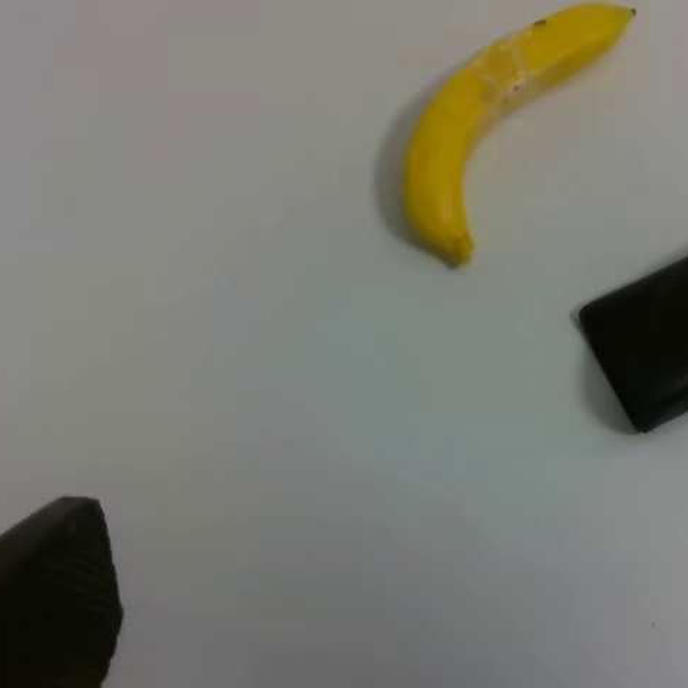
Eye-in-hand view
**Question:** Shift the hand to face the banana at (552,49): how much over and up or down?
**Answer:** Right 5.7 cm / up 3.1 cm

**Question:** How far laterally do the gripper fingers have to travel to be aligned with the pouch at (680,336)?
**Answer:** Right 10.7 cm

**Question:** How much reach is still needed along the approach axis to get level with the pouch at (680,336)?
**Answer:** 27.1 cm

